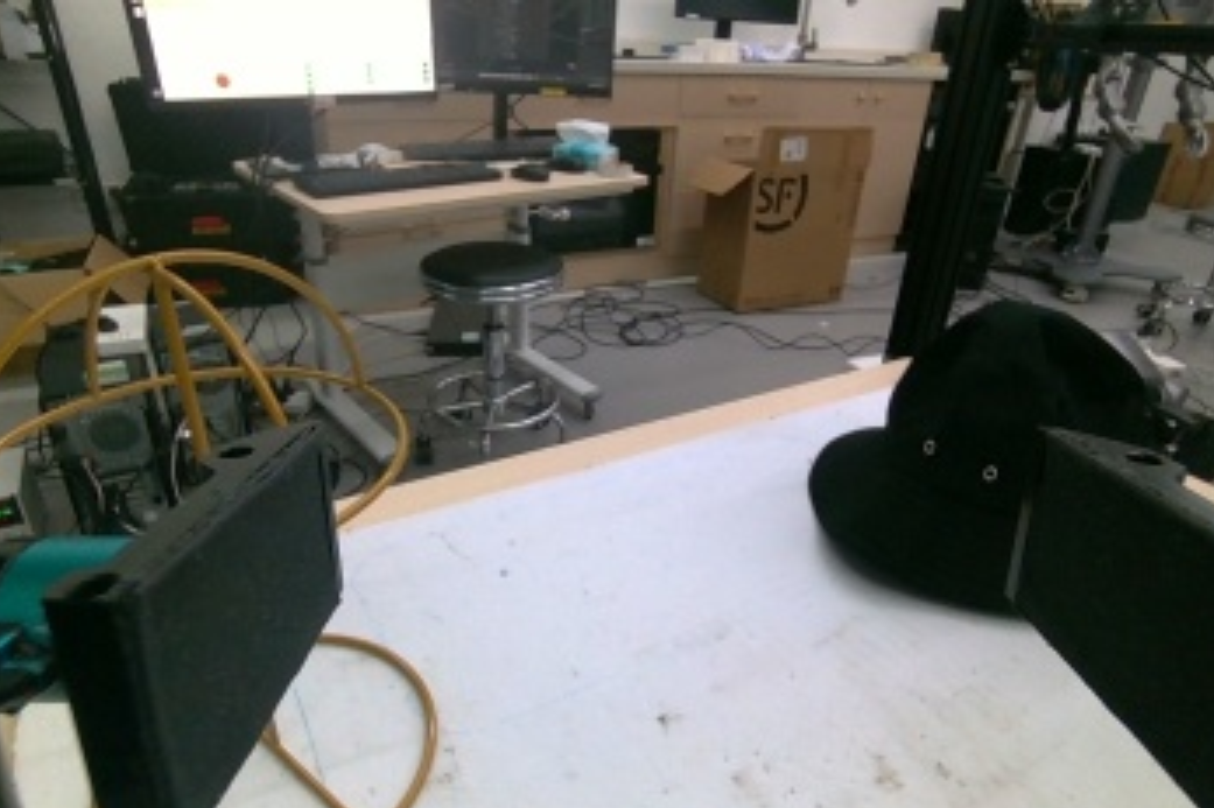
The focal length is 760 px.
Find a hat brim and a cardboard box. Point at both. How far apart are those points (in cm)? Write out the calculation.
Hat brim: pixel (925, 540), depth: about 51.1 cm
Cardboard box: pixel (781, 197), depth: about 268.6 cm
Gap in the image plane: about 96.8 cm
Depth gap = 268.6 - 51.1 = 217.5 cm
Straight-line distance = sqrt(gap in the image plane^2 + depth gap^2) = sqrt(96.8^2 + 217.5^2) = 238.1 cm
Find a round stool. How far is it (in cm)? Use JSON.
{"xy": [491, 274], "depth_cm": 162.7}
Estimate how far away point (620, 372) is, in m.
2.353
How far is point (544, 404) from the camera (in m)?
1.993
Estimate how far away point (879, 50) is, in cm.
342.4
